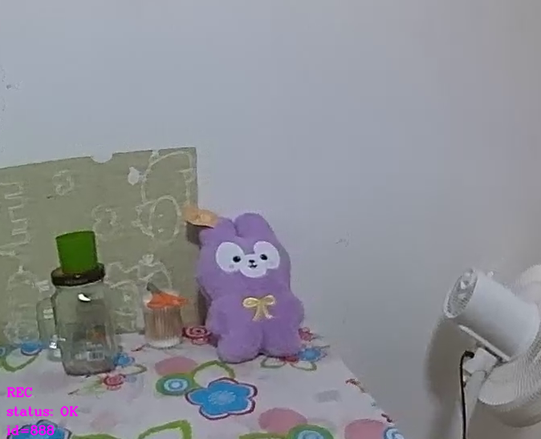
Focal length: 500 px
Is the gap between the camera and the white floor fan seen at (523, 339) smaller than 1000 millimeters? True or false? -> True.
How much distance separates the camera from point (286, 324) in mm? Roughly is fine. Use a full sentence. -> The distance from the camera to point (286, 324) is 666 millimeters.
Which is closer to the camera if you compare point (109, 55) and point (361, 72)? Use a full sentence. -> Of point (109, 55) and point (361, 72), nearest the camera position is point (109, 55).
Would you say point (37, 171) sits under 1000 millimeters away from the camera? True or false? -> True.
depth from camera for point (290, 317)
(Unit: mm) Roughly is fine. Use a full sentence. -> Relative to the camera, point (290, 317) sits at a depth of 673 millimeters.
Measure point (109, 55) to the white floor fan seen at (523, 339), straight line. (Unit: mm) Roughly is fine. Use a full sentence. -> The distance of point (109, 55) from the white floor fan seen at (523, 339) is about 773 millimeters.
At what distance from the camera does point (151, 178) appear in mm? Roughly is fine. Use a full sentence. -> The picture puts point (151, 178) at a depth of 731 millimeters.
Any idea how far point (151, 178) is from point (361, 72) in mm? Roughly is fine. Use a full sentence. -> As the crow flies, point (151, 178) to point (361, 72) is 391 millimeters.
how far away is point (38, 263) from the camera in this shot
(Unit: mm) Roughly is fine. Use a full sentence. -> Point (38, 263) sits 696 millimeters from the camera.
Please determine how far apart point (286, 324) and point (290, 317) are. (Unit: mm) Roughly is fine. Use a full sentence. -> The vector from point (286, 324) to point (290, 317) has a length of 13 millimeters.
